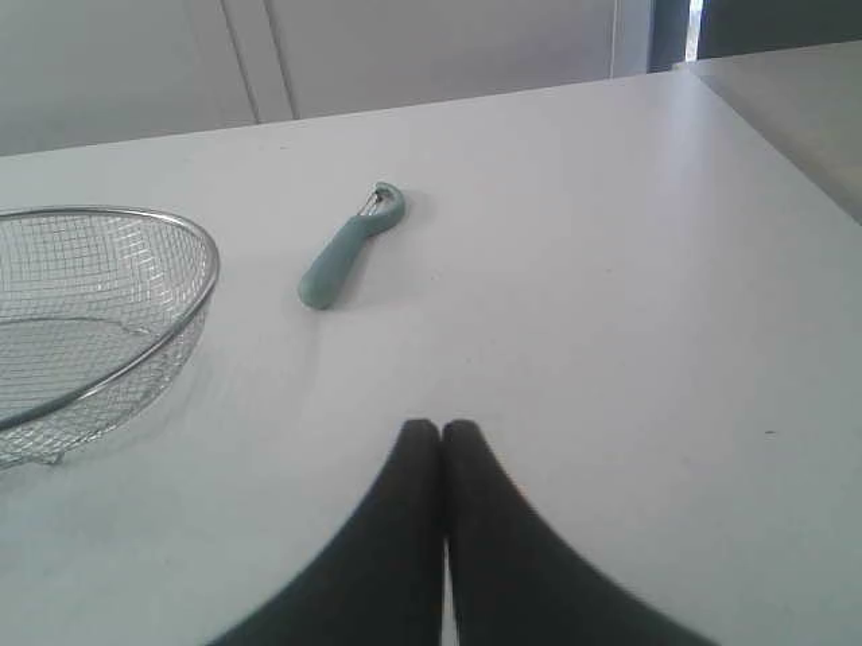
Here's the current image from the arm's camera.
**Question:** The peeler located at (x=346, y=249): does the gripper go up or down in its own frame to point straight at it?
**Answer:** Go down.

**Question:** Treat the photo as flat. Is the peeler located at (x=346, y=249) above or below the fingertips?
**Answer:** The peeler located at (x=346, y=249) appears above the fingertips in the photo.

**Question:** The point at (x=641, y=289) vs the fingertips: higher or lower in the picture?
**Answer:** The point at (x=641, y=289) is higher in the picture.

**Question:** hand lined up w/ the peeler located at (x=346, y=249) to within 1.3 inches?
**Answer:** no

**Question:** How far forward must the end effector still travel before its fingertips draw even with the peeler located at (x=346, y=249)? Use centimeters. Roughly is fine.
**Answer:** The peeler located at (x=346, y=249) is 35 centimeters ahead.

